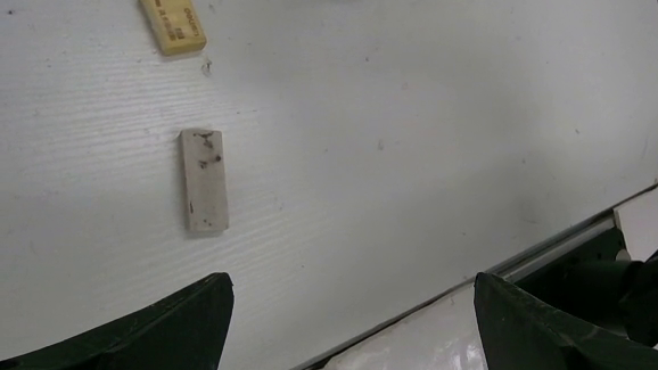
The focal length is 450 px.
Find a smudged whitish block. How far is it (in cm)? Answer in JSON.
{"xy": [206, 207], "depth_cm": 23.5}
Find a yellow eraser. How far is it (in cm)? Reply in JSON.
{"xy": [165, 0], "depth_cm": 22.8}
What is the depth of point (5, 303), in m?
0.197
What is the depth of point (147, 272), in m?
0.228
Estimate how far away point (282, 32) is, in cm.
27.4
